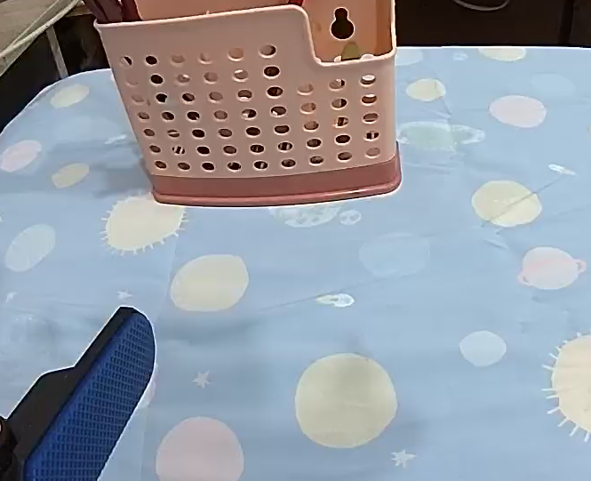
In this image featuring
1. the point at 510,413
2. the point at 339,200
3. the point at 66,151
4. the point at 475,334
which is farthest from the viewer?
the point at 66,151

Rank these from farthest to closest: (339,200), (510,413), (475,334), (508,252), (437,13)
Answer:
(437,13) > (339,200) > (508,252) > (475,334) > (510,413)

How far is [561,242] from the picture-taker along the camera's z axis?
32.3 cm

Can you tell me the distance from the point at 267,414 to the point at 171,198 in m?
0.188

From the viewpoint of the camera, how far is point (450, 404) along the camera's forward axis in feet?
0.875

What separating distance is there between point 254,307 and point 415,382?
0.105m

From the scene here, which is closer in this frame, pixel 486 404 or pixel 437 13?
pixel 486 404

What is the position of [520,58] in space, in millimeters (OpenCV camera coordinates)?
(216, -174, 480)

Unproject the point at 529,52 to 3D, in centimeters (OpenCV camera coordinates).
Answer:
(23.0, -18.4, 48.6)

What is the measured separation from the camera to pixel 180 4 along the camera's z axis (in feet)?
1.143

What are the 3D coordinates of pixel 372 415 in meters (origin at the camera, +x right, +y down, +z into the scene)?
(0.037, 0.090, 0.271)

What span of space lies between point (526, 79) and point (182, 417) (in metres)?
0.401

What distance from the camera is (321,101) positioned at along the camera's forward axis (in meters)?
0.331

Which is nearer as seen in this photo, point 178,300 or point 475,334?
point 475,334

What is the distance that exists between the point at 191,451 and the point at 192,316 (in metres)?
0.087

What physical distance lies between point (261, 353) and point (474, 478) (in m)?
0.132

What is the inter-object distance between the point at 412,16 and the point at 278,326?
537 mm

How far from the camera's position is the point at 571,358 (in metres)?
0.268

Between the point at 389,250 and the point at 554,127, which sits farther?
the point at 554,127

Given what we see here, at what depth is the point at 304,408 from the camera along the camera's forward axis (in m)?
0.280

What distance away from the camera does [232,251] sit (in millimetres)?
362

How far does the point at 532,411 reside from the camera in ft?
0.833

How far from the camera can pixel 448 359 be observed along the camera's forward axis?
0.284 meters
